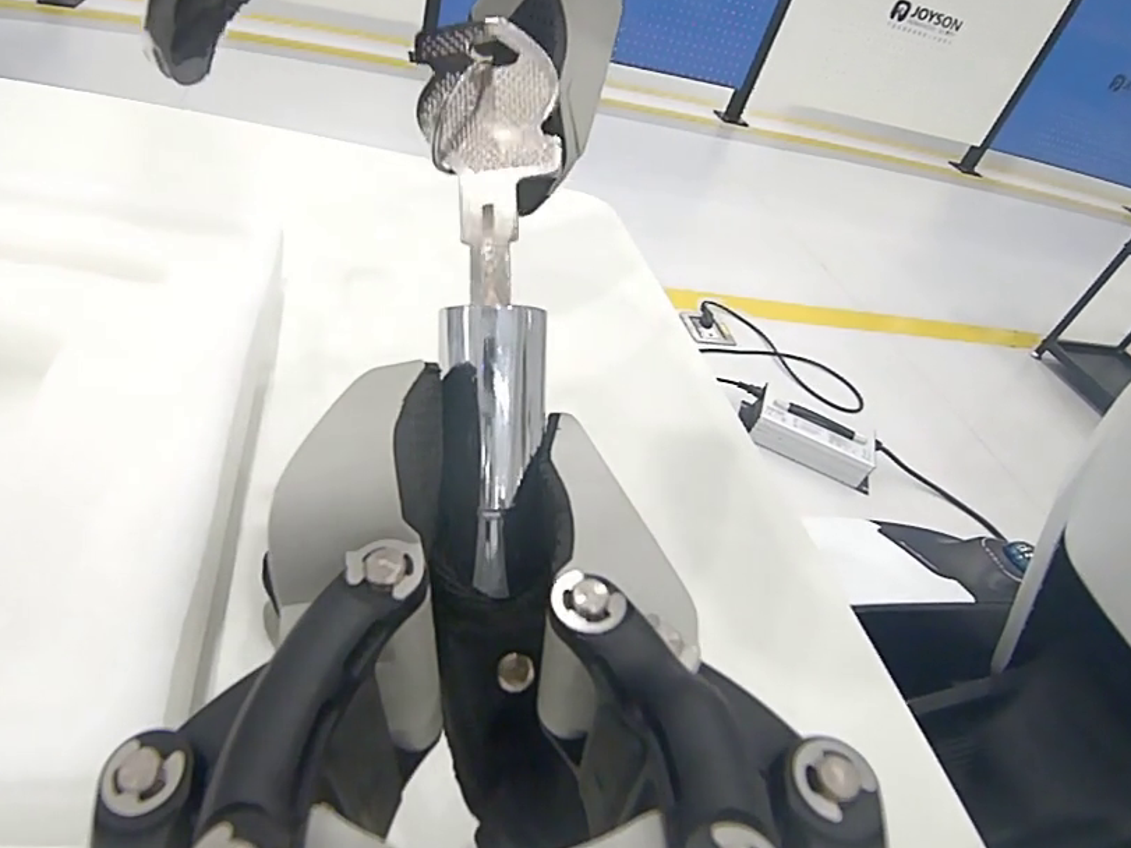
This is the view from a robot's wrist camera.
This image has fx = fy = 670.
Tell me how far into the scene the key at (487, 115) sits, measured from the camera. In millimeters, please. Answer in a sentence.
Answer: The camera sees the key at (487, 115) at a depth of 116 millimeters.
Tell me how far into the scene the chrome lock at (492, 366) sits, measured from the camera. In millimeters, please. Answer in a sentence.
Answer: The camera sees the chrome lock at (492, 366) at a depth of 109 millimeters.
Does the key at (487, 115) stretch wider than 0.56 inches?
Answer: Yes.
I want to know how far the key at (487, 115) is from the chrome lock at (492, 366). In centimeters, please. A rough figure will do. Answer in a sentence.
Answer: The real-world distance between the key at (487, 115) and the chrome lock at (492, 366) is approximately 5 centimeters.
